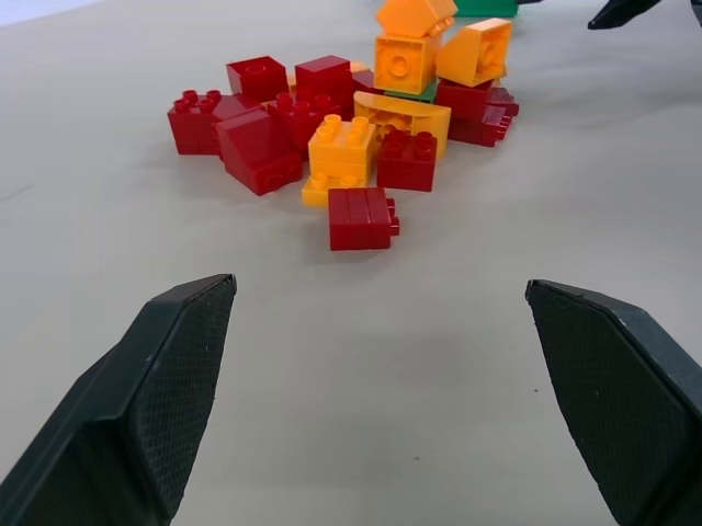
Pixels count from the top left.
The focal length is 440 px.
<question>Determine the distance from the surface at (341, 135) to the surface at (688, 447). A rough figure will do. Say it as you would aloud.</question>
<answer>Eighteen centimetres.</answer>
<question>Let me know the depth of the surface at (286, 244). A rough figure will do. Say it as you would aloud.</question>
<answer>Eighteen centimetres.</answer>
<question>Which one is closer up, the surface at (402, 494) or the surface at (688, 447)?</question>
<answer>The surface at (688, 447).</answer>
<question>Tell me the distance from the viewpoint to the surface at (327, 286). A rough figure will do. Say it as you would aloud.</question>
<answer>Sixteen centimetres.</answer>
